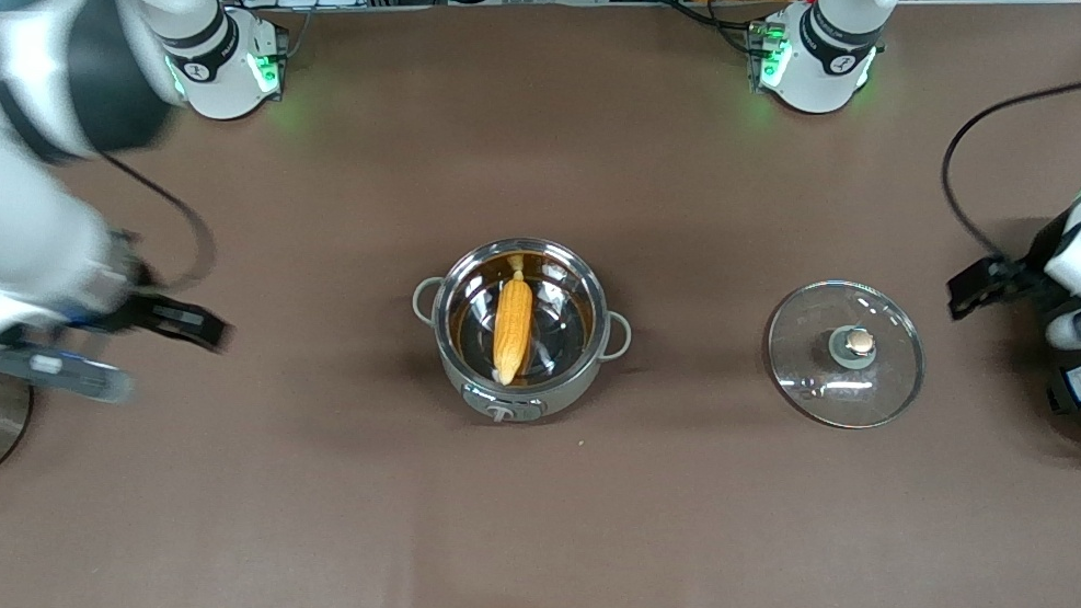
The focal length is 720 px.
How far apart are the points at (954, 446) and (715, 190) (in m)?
0.53
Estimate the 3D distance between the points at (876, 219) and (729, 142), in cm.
27.1
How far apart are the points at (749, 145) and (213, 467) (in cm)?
101.3
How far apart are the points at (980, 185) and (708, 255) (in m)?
0.48
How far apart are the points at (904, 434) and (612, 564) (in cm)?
47.3
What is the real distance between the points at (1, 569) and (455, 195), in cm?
86.5
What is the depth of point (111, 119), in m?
0.47
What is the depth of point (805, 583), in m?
0.99
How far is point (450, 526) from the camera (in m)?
1.03
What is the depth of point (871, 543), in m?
1.01
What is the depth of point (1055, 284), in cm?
62.1
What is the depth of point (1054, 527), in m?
1.01
